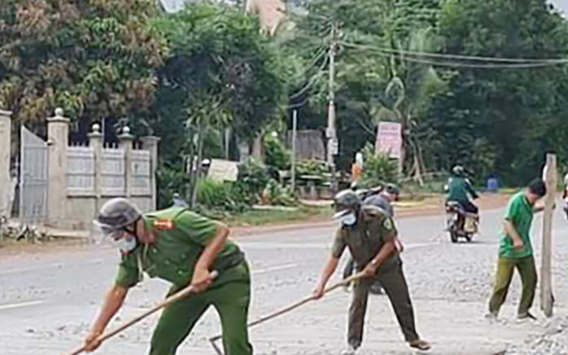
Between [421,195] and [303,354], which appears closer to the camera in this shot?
[303,354]

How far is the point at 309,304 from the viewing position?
54.8 feet

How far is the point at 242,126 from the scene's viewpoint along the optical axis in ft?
136

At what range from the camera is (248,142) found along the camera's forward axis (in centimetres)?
4645

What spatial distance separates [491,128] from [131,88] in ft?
102

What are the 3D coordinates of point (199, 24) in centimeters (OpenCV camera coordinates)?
(-222, -406, 4018)

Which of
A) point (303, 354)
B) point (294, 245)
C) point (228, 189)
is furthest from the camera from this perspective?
point (228, 189)

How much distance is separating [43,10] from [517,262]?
908 inches

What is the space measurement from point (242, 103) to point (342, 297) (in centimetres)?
2344

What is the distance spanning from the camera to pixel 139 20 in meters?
37.7

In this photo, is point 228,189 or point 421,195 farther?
point 421,195

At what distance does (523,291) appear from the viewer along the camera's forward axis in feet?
50.8

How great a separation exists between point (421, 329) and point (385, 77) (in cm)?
4480

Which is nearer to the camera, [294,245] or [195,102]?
[294,245]

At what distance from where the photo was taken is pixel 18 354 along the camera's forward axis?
1258 cm

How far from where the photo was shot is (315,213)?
43.8 meters

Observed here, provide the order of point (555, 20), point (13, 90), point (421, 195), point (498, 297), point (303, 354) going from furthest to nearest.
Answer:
point (555, 20) > point (421, 195) > point (13, 90) > point (498, 297) > point (303, 354)

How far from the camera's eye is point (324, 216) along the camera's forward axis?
140ft

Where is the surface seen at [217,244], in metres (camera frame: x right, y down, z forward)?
(-0.38, 0.39, 8.72)

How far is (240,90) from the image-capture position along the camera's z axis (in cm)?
4032

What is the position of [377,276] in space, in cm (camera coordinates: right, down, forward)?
(77, 82, 1242)

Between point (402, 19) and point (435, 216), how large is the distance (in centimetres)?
2790

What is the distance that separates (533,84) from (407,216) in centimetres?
2553
